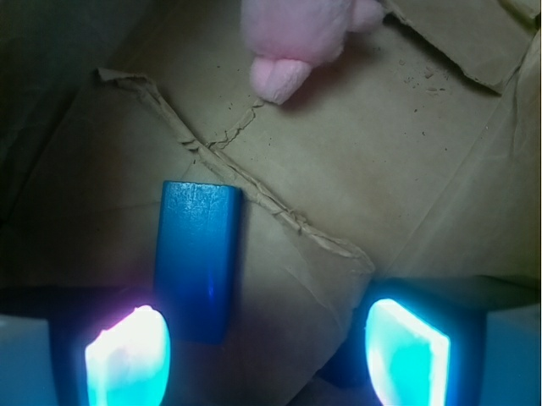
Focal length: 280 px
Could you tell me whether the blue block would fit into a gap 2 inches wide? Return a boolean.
true

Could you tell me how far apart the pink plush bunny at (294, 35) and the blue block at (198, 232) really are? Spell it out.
three inches

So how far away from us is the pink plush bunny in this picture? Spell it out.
four inches

